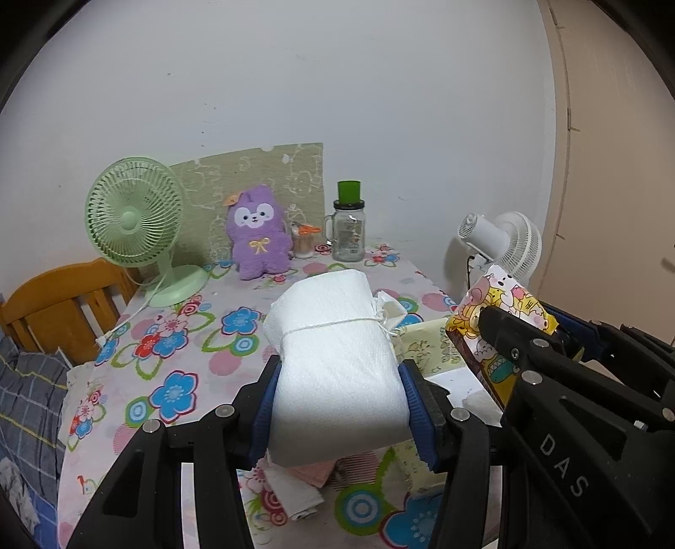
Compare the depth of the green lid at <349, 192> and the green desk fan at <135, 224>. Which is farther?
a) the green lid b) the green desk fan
a
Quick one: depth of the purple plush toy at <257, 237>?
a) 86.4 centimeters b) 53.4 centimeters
b
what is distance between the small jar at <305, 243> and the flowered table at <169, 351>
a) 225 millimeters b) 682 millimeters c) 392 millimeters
c
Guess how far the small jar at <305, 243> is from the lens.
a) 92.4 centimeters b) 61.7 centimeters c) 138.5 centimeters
b
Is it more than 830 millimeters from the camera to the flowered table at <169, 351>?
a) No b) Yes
a
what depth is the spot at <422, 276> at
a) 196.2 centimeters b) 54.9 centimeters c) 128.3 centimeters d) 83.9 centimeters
b
